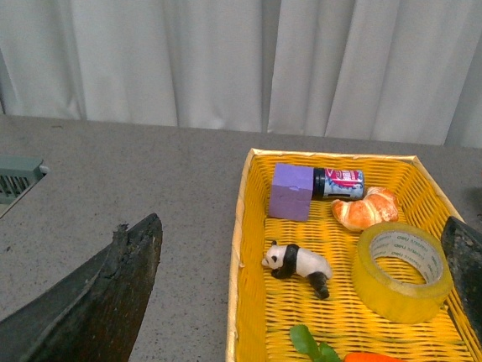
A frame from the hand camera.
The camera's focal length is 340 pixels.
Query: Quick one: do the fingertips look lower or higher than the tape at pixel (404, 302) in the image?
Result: The fingertips are higher in the image.
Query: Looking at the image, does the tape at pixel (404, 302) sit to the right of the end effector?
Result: Yep.
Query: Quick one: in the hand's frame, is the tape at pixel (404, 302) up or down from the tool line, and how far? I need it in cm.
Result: Move 23.4 cm down.
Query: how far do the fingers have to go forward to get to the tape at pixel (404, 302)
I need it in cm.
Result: Estimated 15.2 cm.
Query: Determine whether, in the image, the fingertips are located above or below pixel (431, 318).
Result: In the image, the fingertips are above pixel (431, 318).
